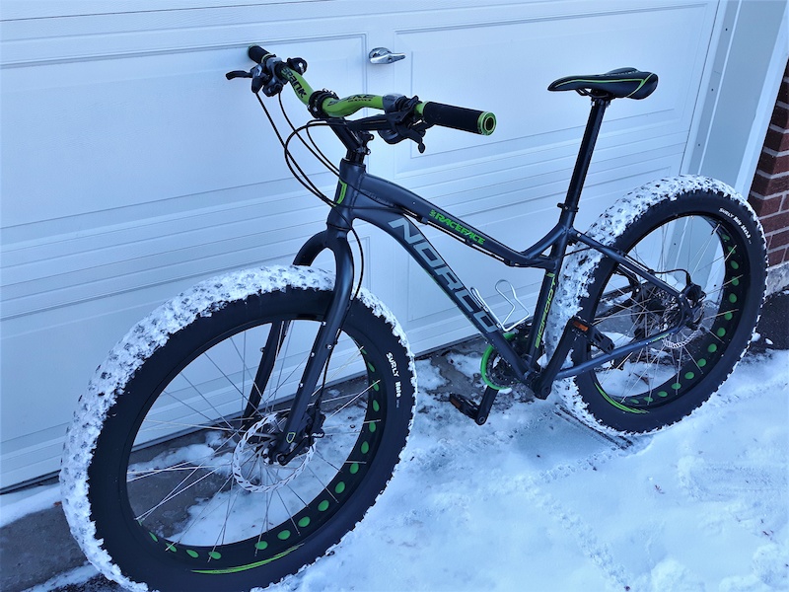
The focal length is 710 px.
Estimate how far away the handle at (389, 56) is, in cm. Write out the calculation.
Edges: (368, 55), (405, 55)
True span: about 9.1 cm
Span in the image = 405 - 368 = 37 px
Depth = focal length * true span / span in the image = 710 * 9.1 / 37 = 174.6 cm
